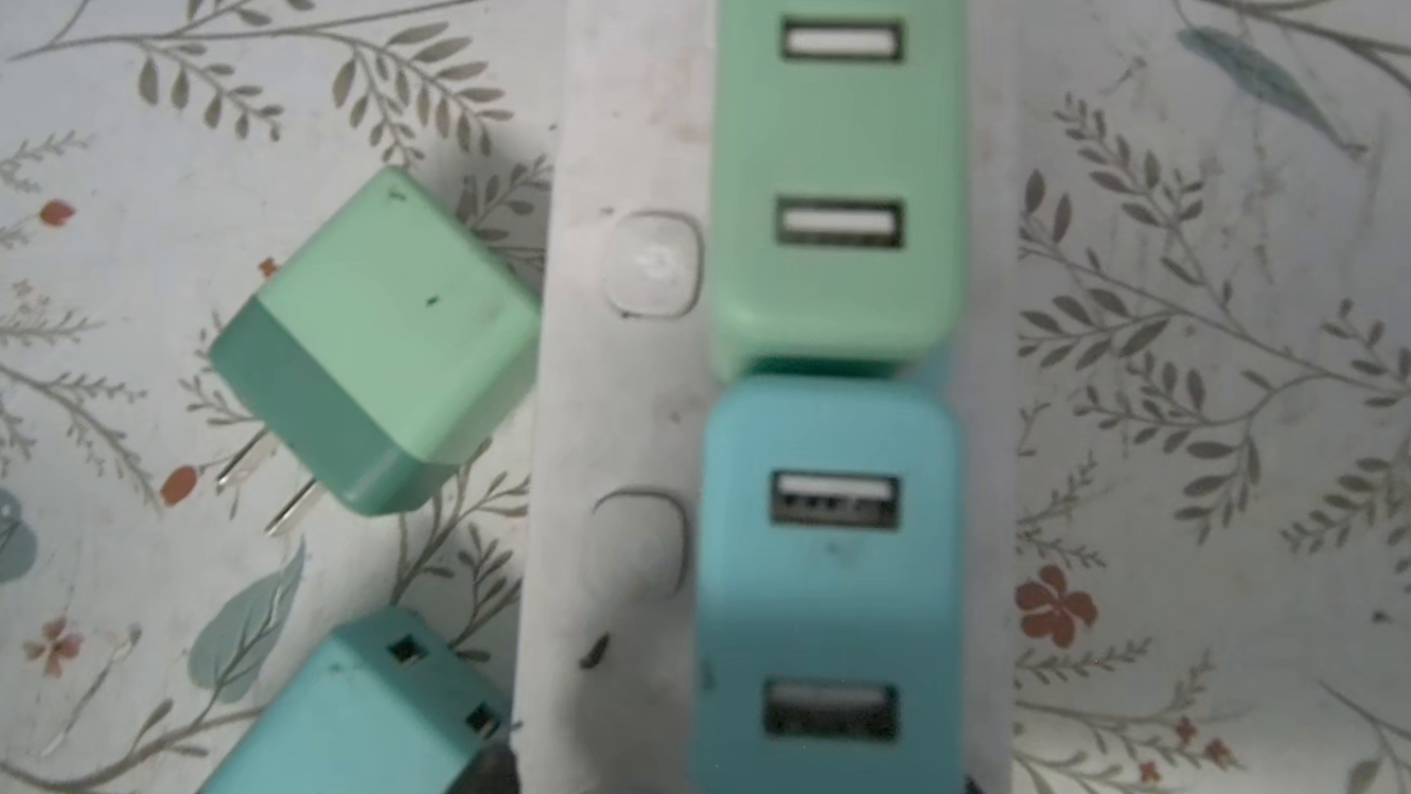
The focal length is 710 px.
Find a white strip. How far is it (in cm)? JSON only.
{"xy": [616, 417], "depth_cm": 11.5}
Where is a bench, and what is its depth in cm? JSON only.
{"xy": [1332, 528], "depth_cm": 13.9}
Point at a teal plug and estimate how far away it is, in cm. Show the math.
Location: (830, 605)
Opposite edges: (696, 611), (962, 614)
Size in pixels = sqrt((962 - 696)^2 + (614 - 611)^2) = 266 px
Physical size: about 2.5 cm
Distance from the camera = focal length * physical size / size in pixels = 710 * 2.5 / 266 = 6.7 cm
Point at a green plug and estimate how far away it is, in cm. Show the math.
Location: (835, 152)
Opposite edges: (712, 160), (968, 160)
Size in pixels = 968 - 712 = 256 px
Physical size: about 2.5 cm
Distance from the camera = focal length * physical size / size in pixels = 710 * 2.5 / 256 = 6.9 cm
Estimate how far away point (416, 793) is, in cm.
11.3
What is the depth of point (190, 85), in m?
0.154
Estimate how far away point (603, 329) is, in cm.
11.6
